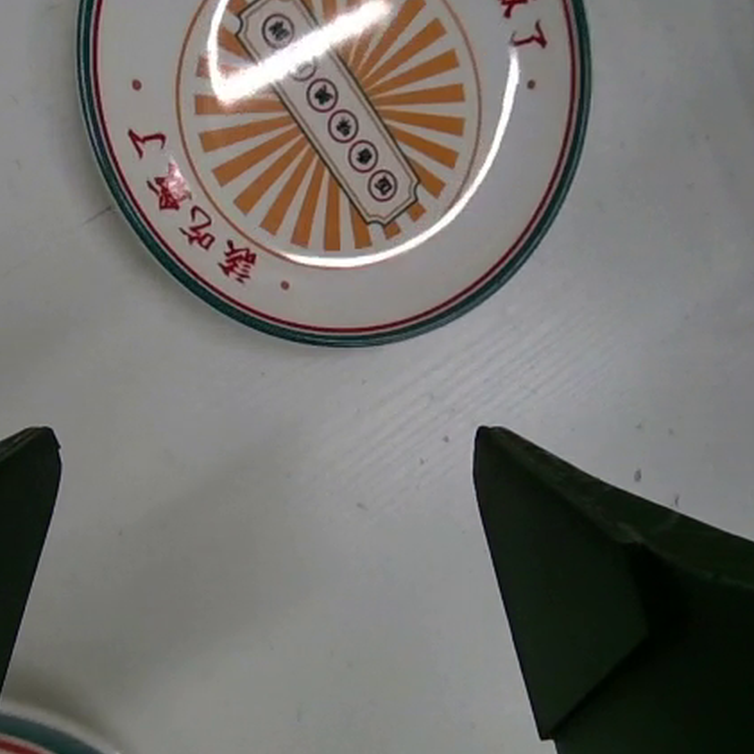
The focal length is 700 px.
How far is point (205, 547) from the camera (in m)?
0.264
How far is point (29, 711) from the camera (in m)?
0.252
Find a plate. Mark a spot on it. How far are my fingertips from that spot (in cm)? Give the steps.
Where the fingertips would meet: pixel (260, 443), depth ≈ 14.9 cm
Plate: pixel (337, 115), depth ≈ 24.5 cm
Forward = object depth − fingertip depth = 24.5 − 14.9 = 9.6 cm
Right of the fingertips ≈ 2.3 cm
Down from the fingertips ≈ -10.4 cm
Total distance = √(forward² + right² + down²) = √(9.6² + 2.3² + (-10.4)²) = 14.3 cm
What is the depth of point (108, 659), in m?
0.262
